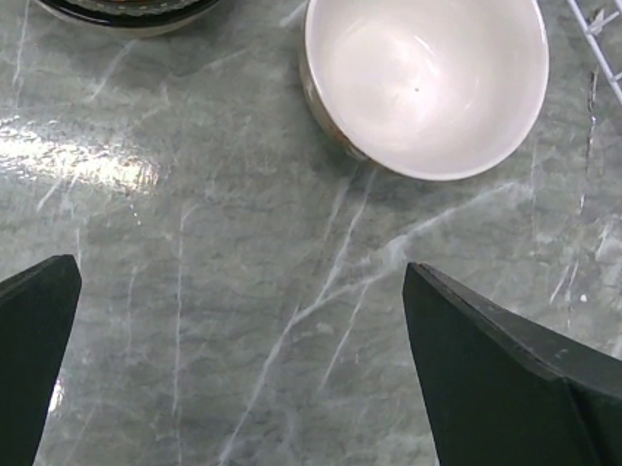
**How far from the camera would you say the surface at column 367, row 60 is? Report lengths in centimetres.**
It's roughly 29.1 centimetres from the lens.

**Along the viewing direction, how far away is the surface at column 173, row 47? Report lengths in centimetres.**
Estimated at 27.0 centimetres.

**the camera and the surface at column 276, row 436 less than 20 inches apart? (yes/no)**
yes

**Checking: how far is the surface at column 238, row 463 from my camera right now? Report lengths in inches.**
Looks like 11.0 inches.

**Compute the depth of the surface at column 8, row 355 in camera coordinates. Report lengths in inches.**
Close to 4.2 inches.

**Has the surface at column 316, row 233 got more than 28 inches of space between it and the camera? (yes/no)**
no

